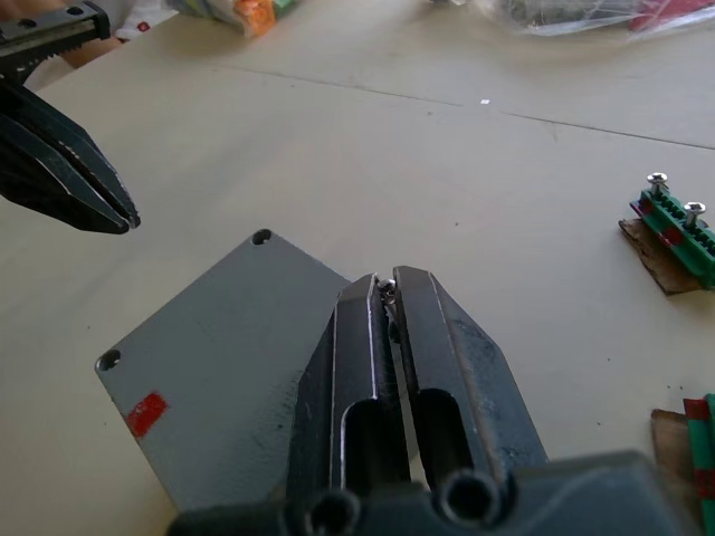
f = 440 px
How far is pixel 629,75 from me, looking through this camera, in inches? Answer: 9.8
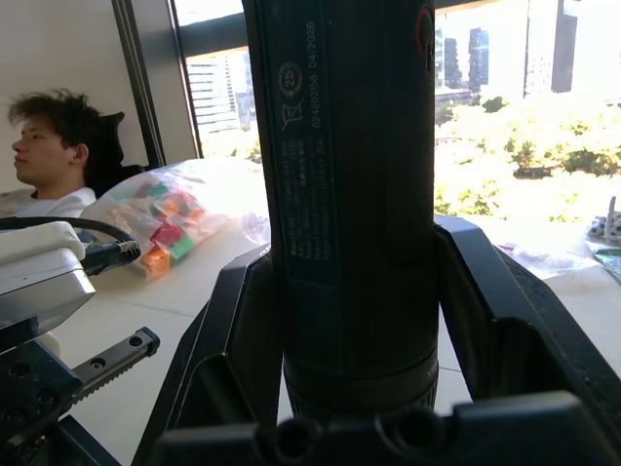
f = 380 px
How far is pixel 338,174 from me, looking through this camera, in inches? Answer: 2.7
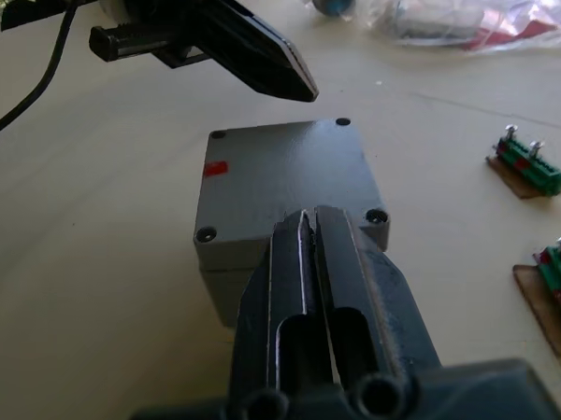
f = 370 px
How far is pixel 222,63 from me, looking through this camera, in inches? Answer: 7.2
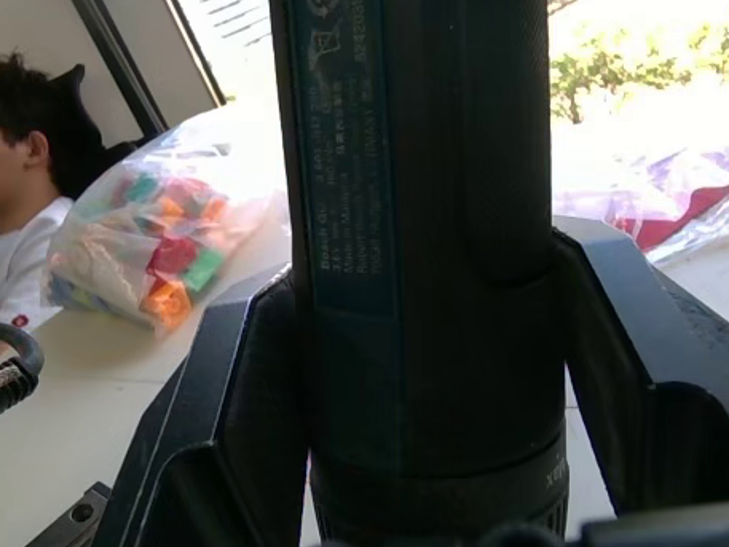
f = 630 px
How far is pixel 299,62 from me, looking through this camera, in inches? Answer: 2.8
